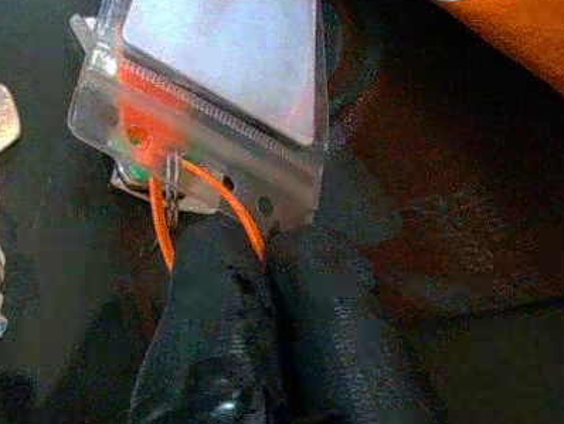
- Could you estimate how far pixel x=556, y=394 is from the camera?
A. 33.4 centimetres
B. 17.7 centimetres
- B
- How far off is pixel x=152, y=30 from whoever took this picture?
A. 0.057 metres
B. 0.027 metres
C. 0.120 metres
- C
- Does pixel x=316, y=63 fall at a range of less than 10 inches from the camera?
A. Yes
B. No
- A
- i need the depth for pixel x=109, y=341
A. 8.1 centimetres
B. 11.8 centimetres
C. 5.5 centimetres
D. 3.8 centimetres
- B
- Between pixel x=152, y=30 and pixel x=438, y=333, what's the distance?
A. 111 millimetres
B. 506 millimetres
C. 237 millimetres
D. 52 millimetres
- A
